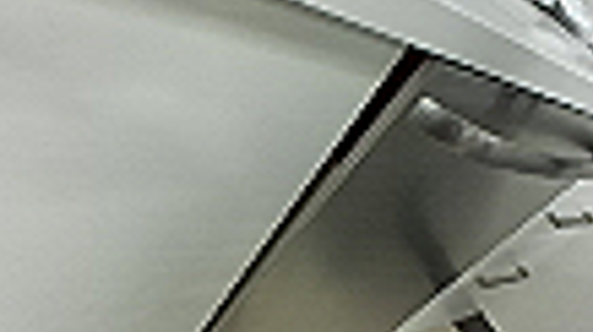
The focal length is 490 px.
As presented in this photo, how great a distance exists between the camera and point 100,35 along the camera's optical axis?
0.30m

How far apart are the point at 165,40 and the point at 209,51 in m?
0.03

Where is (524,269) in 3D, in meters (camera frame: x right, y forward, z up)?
(0.636, 1.314, -0.287)

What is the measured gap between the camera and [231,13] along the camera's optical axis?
325 mm

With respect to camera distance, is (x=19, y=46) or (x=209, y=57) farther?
(x=209, y=57)

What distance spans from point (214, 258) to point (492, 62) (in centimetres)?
35.3

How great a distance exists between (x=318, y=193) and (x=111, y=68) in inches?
10.35

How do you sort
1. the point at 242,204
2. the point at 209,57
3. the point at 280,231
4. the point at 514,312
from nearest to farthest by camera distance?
the point at 209,57 < the point at 242,204 < the point at 280,231 < the point at 514,312

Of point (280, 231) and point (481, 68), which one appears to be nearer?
point (481, 68)

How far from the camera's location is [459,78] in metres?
0.45

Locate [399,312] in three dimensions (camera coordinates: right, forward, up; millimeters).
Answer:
(232, 1072, -329)

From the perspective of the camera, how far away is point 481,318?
155.5 cm

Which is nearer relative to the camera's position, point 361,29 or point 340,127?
point 361,29

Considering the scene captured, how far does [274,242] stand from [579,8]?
0.97 m

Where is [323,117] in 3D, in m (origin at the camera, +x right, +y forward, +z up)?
(0.025, 0.446, 0.043)

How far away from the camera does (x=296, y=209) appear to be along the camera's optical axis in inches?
21.67

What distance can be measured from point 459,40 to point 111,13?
0.26 metres

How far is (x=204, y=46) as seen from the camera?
13.19 inches

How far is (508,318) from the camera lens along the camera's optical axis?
58.09 inches

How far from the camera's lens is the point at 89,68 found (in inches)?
12.41

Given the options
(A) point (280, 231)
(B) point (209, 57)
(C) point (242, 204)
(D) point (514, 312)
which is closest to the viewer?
(B) point (209, 57)

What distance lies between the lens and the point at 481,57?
1.430 feet

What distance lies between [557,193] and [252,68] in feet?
2.60
